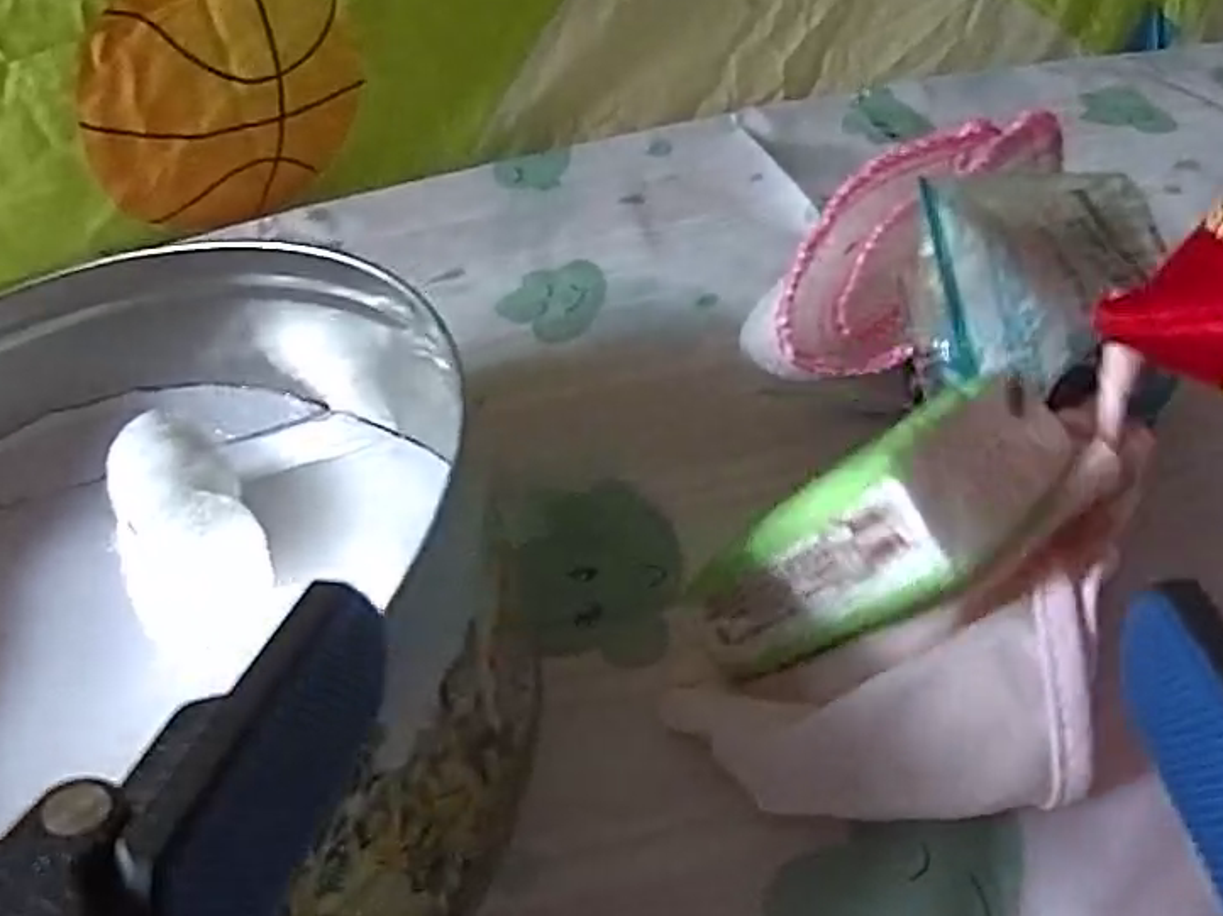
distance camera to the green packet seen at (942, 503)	15.7 centimetres
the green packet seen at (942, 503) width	2.8 centimetres
